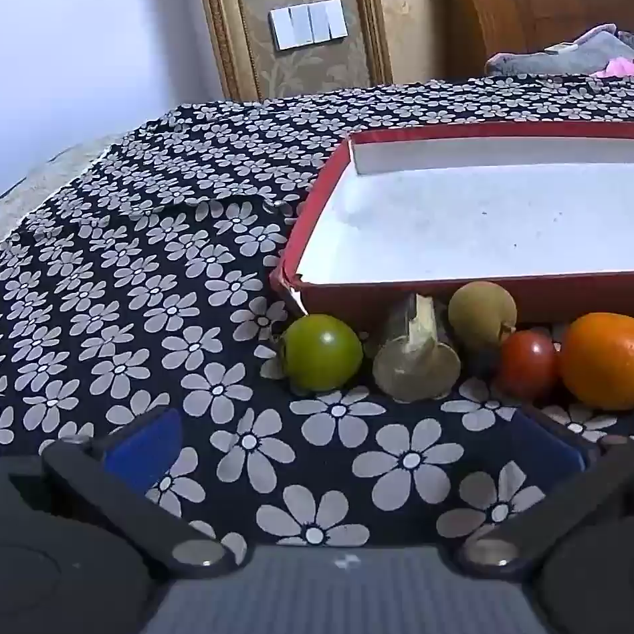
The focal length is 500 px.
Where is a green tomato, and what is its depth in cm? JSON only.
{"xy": [322, 352], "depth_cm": 20.0}
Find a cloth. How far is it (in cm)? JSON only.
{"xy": [128, 298], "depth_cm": 30.2}
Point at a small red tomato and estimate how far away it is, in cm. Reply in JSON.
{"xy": [526, 376], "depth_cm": 18.2}
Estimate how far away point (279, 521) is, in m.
0.15
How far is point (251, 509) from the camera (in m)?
0.16
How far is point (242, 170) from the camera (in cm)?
47.0
